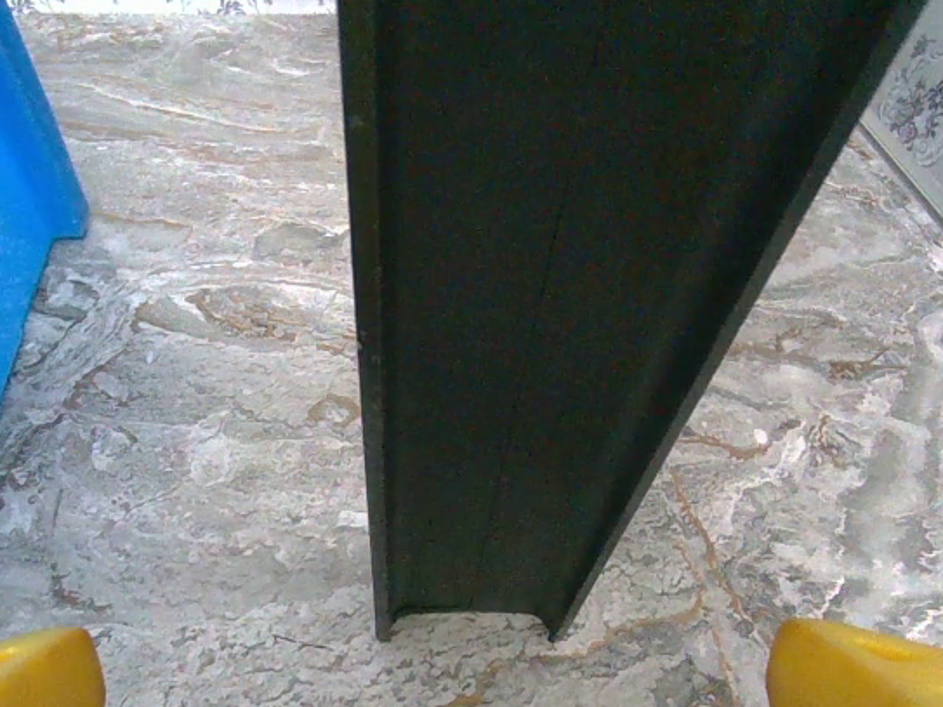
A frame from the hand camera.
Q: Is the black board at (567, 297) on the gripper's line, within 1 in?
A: no
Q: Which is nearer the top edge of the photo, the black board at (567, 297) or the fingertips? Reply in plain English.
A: The black board at (567, 297) is nearer the top of the photo than the fingertips.
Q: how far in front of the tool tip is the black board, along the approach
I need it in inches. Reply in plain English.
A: Roughly 0.4 in.
